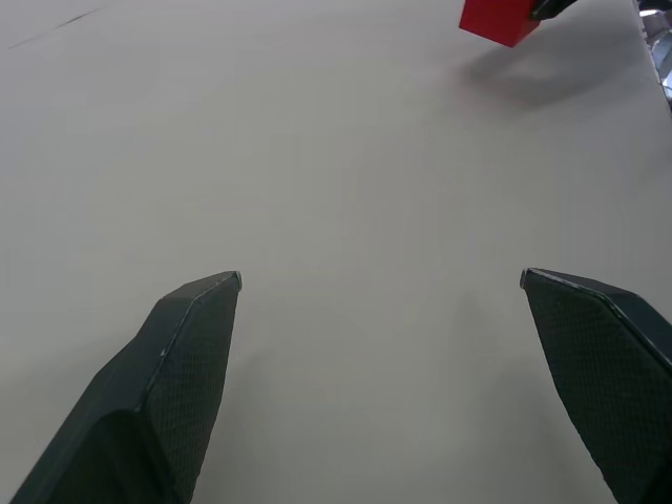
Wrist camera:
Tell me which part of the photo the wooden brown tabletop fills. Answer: The surface is pale grey or white, not wooden brown.
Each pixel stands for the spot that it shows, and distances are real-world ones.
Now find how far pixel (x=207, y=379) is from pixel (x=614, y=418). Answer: 70 mm
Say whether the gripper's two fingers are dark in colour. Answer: Yes, both fingers are dark.
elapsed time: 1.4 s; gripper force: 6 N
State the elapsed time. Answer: 1.4 s
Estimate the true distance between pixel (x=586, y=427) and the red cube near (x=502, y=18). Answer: 191 mm
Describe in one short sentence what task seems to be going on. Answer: A gripper with open jaws is over a pale surface, perhaps about to pick up or just having released a block.
